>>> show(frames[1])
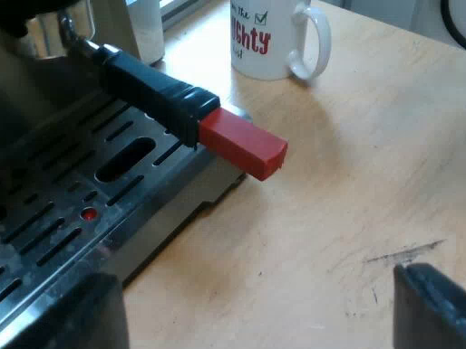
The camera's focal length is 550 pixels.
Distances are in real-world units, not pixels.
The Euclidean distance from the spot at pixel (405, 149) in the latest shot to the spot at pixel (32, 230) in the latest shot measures 33.2 centimetres.
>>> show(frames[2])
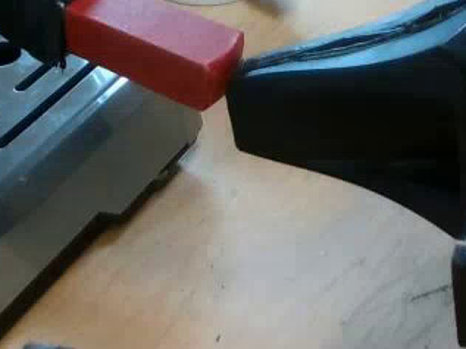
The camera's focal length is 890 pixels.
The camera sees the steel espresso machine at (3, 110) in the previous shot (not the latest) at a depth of 40.6 centimetres.
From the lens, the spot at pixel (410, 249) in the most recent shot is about 39.2 centimetres away.
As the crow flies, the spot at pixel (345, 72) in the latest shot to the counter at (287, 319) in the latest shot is 17.6 centimetres.
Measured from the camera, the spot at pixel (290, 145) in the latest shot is 22.5 centimetres away.
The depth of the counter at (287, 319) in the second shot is 36.3 centimetres.
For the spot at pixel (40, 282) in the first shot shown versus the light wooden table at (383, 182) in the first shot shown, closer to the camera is the spot at pixel (40, 282) in the first shot shown.
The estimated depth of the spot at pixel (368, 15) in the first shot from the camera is 147.6 centimetres.
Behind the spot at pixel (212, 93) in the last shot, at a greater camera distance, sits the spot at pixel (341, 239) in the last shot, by 16.6 centimetres.
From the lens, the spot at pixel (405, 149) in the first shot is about 51.3 centimetres away.
